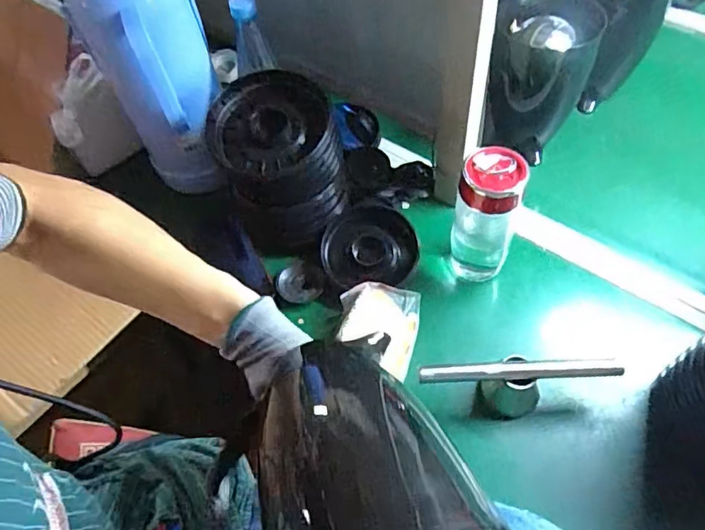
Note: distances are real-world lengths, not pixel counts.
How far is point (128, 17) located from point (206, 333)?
36.0 cm

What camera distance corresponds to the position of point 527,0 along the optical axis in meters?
0.723

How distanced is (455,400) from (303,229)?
0.284m

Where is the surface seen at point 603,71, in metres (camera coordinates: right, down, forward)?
(0.378, -0.292, 0.810)

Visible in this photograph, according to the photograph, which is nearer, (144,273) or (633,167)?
(144,273)

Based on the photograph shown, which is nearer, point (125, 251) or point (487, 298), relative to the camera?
point (125, 251)

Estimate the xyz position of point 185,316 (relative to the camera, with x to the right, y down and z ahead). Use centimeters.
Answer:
(-13.0, 4.0, 42.0)

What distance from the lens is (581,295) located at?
65.8cm

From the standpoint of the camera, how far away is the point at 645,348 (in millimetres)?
609

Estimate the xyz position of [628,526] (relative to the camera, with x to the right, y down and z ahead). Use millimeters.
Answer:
(272, 258, 530)

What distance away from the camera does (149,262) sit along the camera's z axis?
1.334 feet

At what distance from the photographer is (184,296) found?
1.350 ft

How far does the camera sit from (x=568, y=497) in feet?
1.787

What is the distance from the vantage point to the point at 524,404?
1.891 ft

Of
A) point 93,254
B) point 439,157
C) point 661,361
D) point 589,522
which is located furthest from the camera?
point 439,157

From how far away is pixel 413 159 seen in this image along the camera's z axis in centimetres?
77.2

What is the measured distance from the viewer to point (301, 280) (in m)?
0.662

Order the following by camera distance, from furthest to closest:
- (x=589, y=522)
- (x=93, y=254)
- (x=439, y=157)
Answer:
(x=439, y=157) → (x=589, y=522) → (x=93, y=254)

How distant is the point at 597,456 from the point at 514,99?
469mm

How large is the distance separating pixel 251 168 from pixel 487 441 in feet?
1.280

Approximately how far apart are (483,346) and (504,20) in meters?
0.424

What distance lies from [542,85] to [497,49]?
77 millimetres

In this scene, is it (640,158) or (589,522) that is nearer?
(589,522)
